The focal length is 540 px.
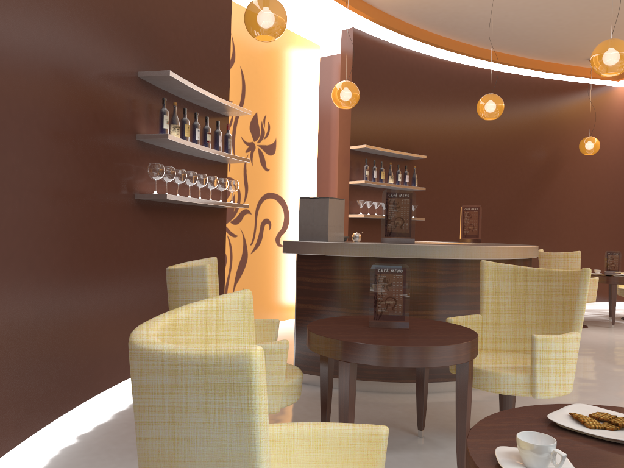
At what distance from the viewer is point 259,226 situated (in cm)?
666

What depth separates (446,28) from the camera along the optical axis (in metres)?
7.40

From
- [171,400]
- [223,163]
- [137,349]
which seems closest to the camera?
[171,400]

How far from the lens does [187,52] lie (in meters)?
4.51

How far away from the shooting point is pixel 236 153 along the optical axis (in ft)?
20.7

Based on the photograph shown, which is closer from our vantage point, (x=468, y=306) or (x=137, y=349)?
(x=137, y=349)

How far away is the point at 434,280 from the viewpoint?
396 centimetres

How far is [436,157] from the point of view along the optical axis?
26.3 ft

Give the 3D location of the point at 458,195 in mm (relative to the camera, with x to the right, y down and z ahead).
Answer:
(2238, -591, 8252)

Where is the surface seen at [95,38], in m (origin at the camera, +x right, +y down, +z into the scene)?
(-1.32, -1.20, 3.31)

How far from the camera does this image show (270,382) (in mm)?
2394

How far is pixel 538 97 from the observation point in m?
8.85

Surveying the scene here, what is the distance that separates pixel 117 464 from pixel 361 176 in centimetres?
506

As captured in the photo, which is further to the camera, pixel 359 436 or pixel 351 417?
pixel 351 417

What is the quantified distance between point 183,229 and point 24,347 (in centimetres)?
197

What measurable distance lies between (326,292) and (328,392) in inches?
43.9

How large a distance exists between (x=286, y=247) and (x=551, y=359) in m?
2.08

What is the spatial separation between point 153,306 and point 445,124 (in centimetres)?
556

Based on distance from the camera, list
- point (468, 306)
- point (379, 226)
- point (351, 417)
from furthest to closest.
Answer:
1. point (379, 226)
2. point (468, 306)
3. point (351, 417)

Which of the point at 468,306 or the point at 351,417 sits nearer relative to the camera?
the point at 351,417

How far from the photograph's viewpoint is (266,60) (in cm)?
671

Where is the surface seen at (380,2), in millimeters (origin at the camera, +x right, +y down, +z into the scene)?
(837, -2832, 6600)

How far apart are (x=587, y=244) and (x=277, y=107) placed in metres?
5.85
